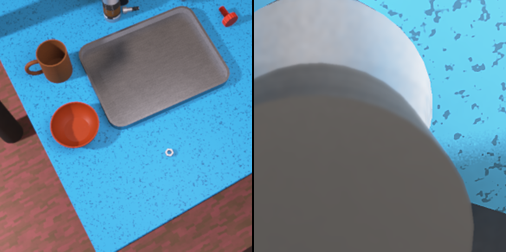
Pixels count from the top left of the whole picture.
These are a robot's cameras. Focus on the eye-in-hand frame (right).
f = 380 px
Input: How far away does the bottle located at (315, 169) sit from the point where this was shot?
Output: 3.4 cm
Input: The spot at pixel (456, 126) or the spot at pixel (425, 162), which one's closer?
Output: The spot at pixel (425, 162)
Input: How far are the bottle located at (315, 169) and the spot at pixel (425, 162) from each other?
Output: 1.0 cm
